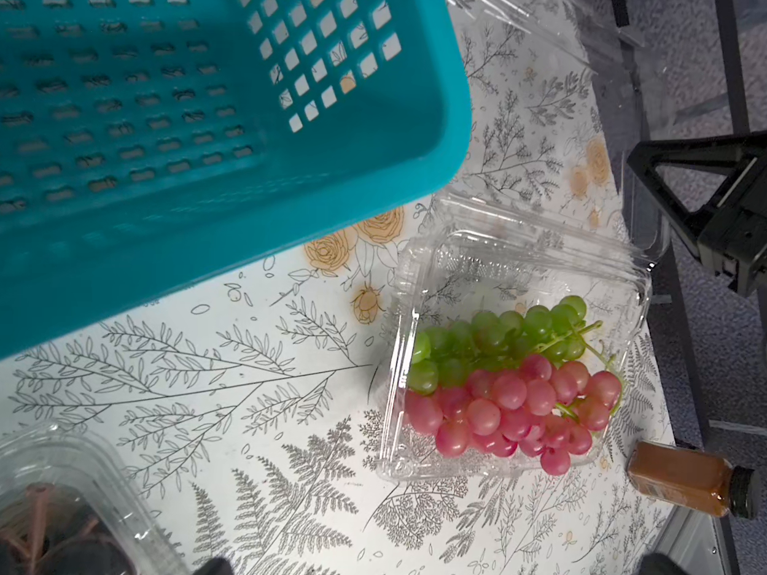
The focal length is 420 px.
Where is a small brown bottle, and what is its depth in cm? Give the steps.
Position in the image: (690, 479)
Edge pixels: (686, 508), (703, 452)
Size in pixels = √((703 - 686)² + (508 - 452)²) = 59 px
Real size ≈ 5.3 cm
Distance = focal length · real size / size in pixels = 420 · 5.3 / 59 = 37.7 cm
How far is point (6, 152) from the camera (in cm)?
15.5
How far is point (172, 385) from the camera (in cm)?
19.0
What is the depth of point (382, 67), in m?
0.165
